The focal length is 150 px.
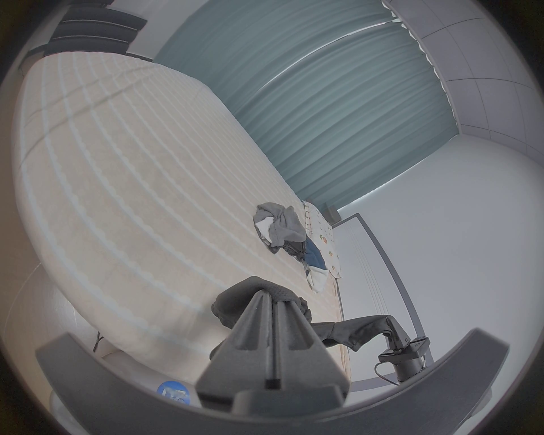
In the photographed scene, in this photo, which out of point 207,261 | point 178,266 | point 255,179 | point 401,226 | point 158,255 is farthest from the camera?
point 401,226

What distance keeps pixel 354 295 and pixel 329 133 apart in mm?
1538

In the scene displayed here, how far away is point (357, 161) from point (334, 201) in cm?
57.2

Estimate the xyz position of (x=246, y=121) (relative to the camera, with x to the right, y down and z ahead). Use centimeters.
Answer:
(-28.3, -106.6, 144.8)

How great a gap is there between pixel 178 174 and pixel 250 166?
533 millimetres

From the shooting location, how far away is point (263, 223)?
57.3 centimetres

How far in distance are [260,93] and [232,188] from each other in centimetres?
138.8

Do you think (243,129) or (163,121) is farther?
(243,129)

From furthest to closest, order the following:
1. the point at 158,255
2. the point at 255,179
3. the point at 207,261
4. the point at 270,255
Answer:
1. the point at 255,179
2. the point at 270,255
3. the point at 207,261
4. the point at 158,255

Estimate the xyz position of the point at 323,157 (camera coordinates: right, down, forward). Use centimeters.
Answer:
(58.8, -67.7, 153.4)

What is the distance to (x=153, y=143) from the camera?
334 millimetres

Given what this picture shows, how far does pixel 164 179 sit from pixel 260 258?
1.266 ft

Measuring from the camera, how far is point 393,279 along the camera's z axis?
0.739 meters

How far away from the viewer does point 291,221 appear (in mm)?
616

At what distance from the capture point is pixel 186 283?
0.261 metres

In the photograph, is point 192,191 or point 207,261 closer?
point 207,261

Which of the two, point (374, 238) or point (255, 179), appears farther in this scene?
point (374, 238)

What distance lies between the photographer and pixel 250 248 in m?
0.487

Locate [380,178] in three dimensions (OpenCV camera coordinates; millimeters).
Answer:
(1347, -482, 1536)

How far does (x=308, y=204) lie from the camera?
1467 mm

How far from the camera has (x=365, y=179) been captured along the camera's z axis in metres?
1.584

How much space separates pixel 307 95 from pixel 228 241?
1.629 meters

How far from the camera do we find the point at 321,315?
636 millimetres
